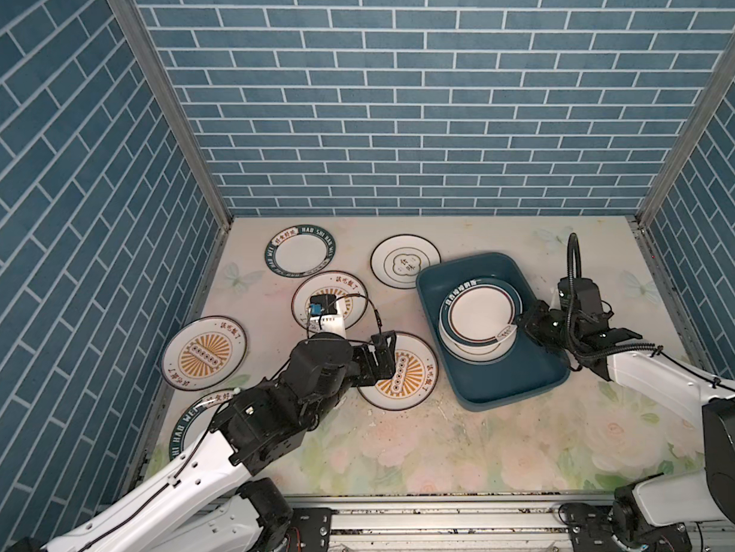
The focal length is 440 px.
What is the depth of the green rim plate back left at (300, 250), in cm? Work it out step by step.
Physical size ≈ 18.1 cm
Edge pixels: (276, 274), (323, 227)
Size in pixels = √((323 - 276)² + (274 - 227)²) = 66 px
Distance = focal length · physical size / size in pixels = 440 · 18.1 / 66 = 120.7 cm
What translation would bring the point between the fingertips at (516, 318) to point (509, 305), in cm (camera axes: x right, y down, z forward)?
-0.7, -2.3, 4.1
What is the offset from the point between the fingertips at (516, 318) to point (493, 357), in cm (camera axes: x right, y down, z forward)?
-4.4, 8.6, 2.0
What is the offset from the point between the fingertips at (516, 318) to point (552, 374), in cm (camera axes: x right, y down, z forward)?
7.8, 12.0, 0.9
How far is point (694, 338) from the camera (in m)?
1.055
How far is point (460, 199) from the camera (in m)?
1.246
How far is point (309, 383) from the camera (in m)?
0.516
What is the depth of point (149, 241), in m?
0.937
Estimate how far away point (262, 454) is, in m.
0.499
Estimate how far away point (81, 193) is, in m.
0.748
